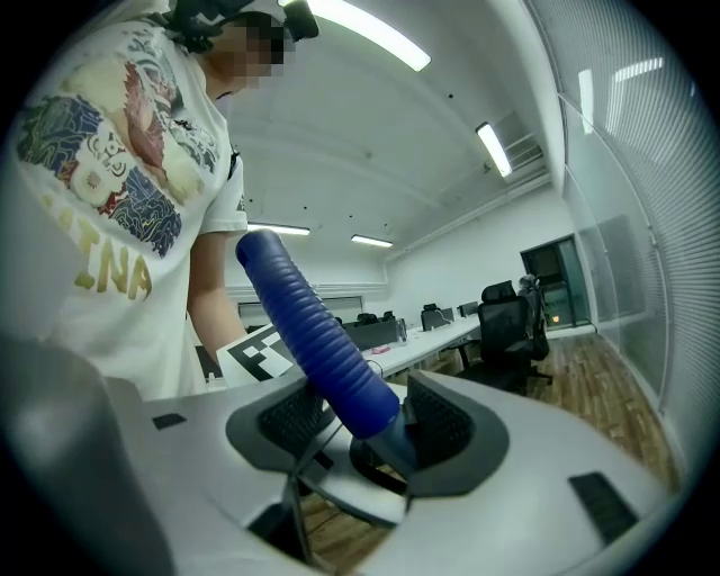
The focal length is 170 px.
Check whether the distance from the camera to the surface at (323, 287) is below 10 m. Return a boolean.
true
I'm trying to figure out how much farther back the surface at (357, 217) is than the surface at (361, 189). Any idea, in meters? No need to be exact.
0.9
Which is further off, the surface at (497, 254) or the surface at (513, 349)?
surface at (497, 254)
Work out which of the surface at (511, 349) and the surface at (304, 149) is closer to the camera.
surface at (511, 349)
